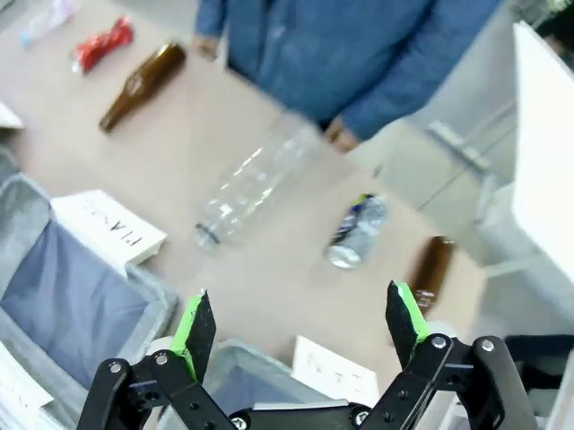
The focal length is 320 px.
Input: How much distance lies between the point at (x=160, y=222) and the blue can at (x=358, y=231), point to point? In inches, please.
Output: 11.1 inches
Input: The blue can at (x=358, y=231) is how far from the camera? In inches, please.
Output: 18.1 inches
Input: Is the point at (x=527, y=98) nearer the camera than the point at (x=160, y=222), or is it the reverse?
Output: the point at (x=160, y=222)
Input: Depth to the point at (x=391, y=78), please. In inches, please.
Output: 19.4 inches
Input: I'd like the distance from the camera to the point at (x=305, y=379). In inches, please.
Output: 12.9 inches
